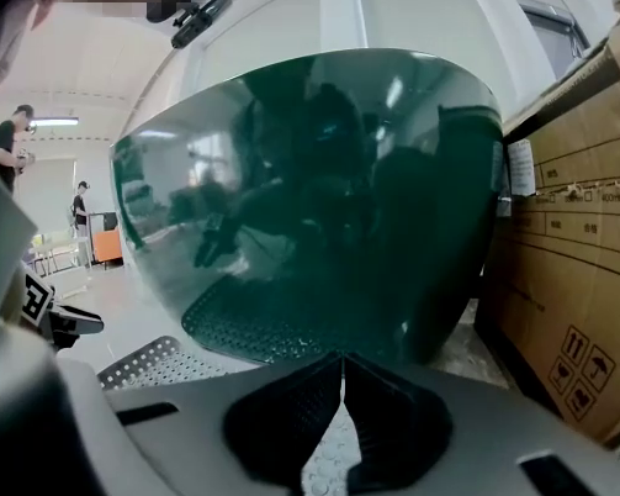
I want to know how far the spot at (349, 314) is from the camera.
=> approximately 28.6 centimetres
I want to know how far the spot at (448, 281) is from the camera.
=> approximately 23.2 centimetres
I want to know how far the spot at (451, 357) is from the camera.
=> approximately 31.9 centimetres
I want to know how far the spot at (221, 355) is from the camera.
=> approximately 43.4 centimetres
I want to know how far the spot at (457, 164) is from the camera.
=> approximately 18.4 centimetres
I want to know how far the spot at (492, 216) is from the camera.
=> approximately 19.3 centimetres
